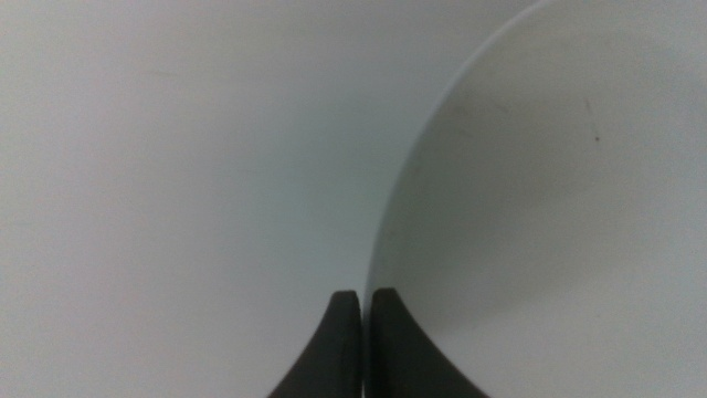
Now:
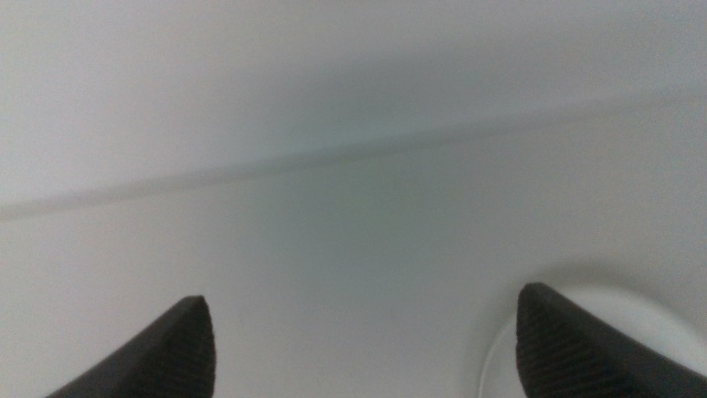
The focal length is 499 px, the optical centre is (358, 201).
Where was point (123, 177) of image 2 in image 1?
out of view
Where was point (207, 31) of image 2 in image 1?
out of view
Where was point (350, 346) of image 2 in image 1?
[289, 124]
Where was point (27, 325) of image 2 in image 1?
out of view
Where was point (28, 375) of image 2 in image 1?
out of view
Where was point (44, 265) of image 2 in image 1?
out of view
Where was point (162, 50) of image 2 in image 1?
out of view
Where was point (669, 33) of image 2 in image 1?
out of view
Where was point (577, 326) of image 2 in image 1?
on the gripper
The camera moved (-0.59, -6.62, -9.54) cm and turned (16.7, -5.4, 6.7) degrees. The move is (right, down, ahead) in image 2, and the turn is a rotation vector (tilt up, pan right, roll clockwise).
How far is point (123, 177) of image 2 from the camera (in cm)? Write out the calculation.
Match in image 1: out of view, so can't triangulate
Depth: about 40.1 cm
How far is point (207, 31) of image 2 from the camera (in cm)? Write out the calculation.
Match in image 1: out of view, so can't triangulate
Depth: about 31.6 cm
